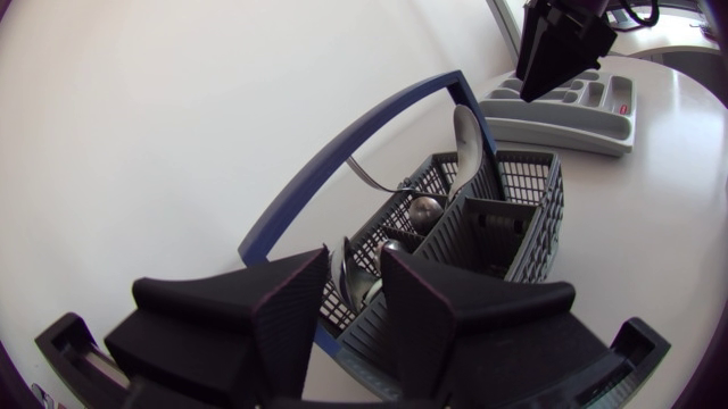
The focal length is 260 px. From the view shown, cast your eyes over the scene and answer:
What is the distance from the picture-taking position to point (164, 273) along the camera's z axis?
0.56m

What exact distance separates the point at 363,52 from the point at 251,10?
35.6 centimetres

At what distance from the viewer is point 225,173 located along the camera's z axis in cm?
61.3

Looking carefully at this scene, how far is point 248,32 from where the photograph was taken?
0.56 m

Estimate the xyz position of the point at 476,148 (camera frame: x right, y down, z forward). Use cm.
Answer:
(9.8, -3.0, 18.9)

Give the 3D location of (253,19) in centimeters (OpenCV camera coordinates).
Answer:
(-27.3, -45.1, 56.0)

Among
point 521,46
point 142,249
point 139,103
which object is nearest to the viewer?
point 521,46

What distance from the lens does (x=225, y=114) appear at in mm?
587

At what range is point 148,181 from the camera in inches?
20.38

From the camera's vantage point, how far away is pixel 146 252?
53.3cm

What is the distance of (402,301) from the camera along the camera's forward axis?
0.08 m

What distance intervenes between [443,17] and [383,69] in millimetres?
388

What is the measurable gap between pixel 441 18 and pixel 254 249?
1.04 m

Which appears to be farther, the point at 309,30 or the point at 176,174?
the point at 309,30

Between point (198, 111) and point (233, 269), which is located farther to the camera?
point (233, 269)

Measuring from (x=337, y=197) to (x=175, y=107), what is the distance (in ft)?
1.59

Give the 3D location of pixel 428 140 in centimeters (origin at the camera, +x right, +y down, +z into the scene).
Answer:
(18.9, -11.4, 62.7)

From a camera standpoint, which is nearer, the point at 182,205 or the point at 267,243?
the point at 267,243

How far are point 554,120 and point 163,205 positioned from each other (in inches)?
35.69

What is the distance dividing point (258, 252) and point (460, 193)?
16.2 centimetres

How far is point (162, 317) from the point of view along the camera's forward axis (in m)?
0.04

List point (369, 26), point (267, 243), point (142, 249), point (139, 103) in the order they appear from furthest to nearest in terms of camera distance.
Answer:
point (369, 26), point (142, 249), point (139, 103), point (267, 243)

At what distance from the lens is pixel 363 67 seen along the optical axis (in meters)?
0.72
